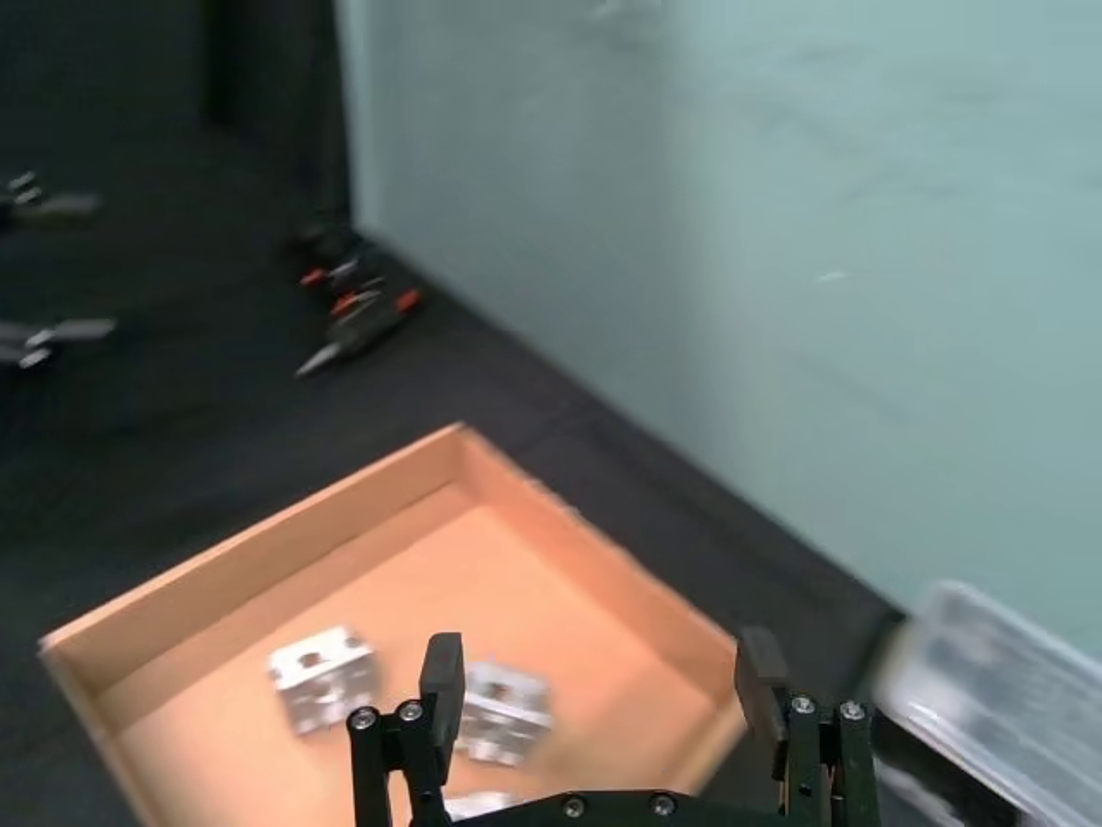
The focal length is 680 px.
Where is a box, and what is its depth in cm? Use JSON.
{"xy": [438, 538], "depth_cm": 35.8}
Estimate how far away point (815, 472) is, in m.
0.692
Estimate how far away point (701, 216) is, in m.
0.675
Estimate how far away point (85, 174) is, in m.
0.604
